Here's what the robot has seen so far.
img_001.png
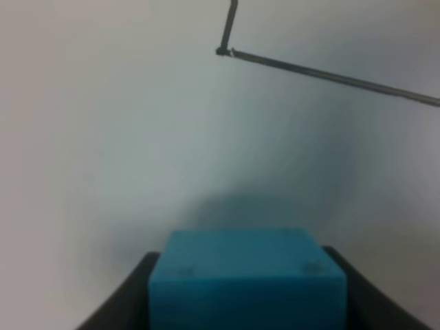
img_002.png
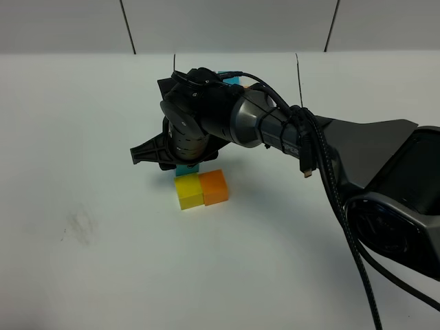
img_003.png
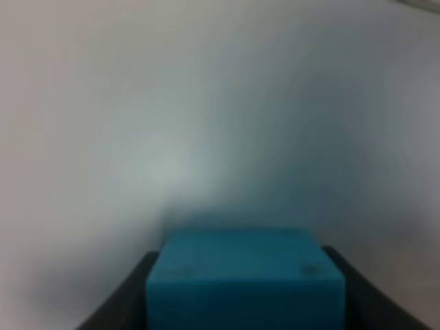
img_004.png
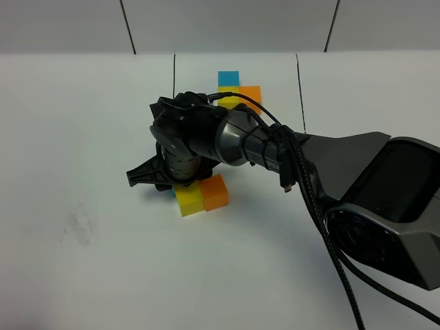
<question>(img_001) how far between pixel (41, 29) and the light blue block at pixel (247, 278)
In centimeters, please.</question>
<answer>Around 12.6 centimeters, point to point.</answer>
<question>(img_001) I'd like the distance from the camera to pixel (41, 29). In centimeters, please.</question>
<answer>The camera is 16.4 centimeters from pixel (41, 29).</answer>
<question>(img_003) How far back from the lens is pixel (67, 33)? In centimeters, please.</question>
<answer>12.6 centimeters, roughly.</answer>
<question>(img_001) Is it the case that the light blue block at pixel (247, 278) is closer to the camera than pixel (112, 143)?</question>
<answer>yes</answer>
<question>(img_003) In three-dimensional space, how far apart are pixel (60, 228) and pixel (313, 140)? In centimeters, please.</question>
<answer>Best guess: 8.4 centimeters.</answer>
